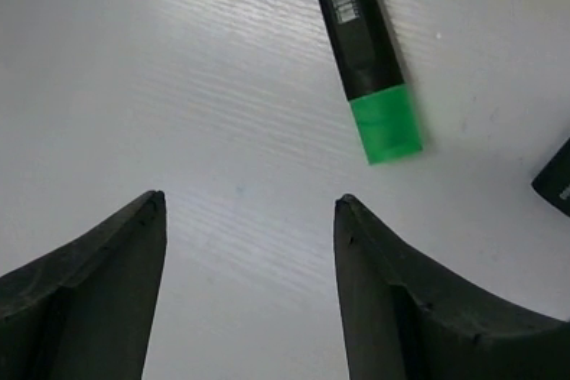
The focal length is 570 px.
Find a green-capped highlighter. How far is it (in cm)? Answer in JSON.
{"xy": [354, 20], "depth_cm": 25.5}
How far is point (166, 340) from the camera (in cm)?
34.2
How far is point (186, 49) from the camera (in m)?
0.307
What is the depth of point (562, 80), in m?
0.238
